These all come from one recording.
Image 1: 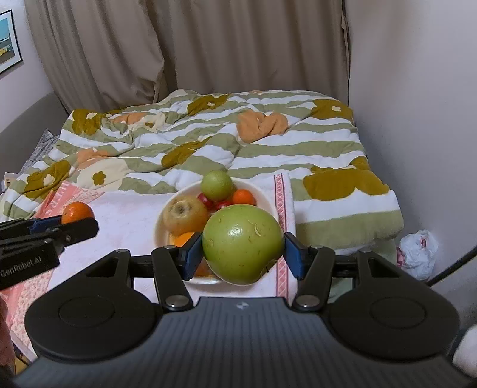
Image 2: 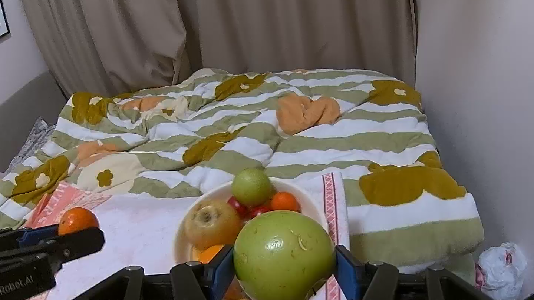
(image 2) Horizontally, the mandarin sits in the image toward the left.
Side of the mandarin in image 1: left.
